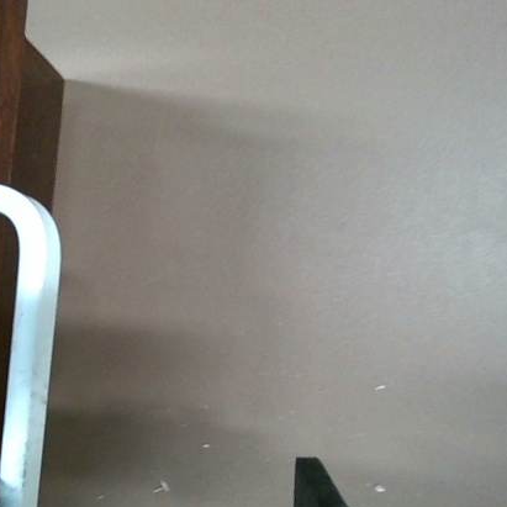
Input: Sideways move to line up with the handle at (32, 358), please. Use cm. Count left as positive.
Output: +3.1
